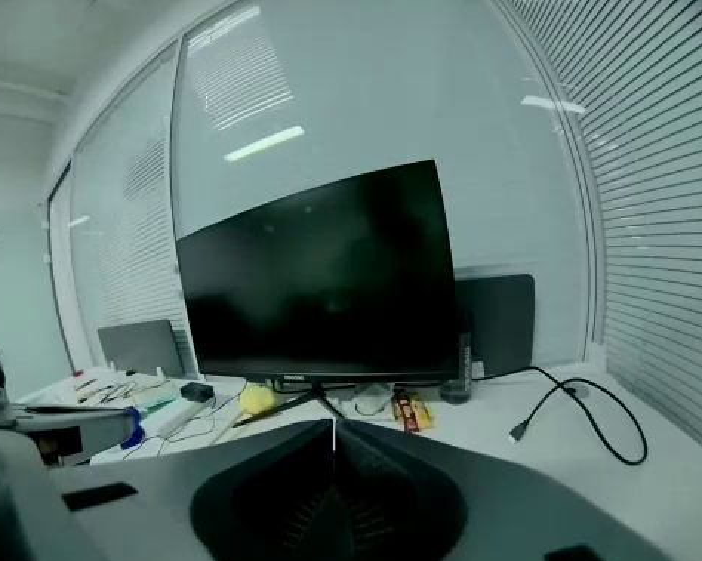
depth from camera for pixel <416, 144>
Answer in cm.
51.6cm.
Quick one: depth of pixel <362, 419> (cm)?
38.5cm.
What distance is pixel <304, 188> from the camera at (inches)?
22.5in.
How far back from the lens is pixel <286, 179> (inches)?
22.8in.
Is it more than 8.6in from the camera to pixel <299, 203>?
Yes.
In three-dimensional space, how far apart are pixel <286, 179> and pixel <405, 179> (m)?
0.364m.
